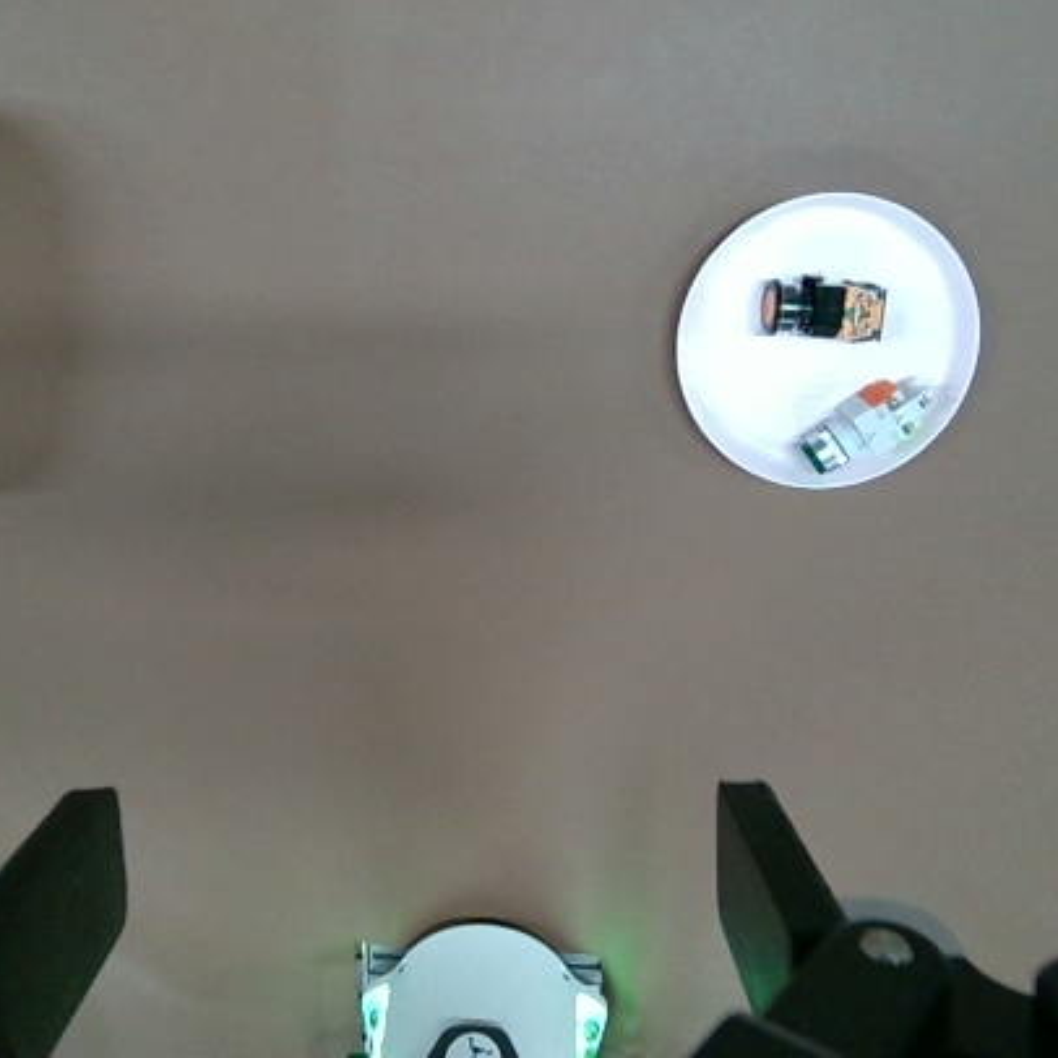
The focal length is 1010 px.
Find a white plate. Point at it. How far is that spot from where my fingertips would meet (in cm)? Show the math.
Where the fingertips would meet: pixel (419, 803), depth ≈ 16.4 cm
White plate: pixel (754, 392), depth ≈ 64.3 cm
Forward = object depth - fingertip depth = 64.3 - 16.4 = 47.9 cm
Right of the fingertips ≈ 18.2 cm
Down from the fingertips ≈ -8.8 cm
Distance = √(forward² + right² + down²) = √(47.9² + 18.2² + (-8.8)²) = 52.0 cm
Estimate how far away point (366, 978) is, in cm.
77.4
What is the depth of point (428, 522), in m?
0.684
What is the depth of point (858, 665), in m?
0.691
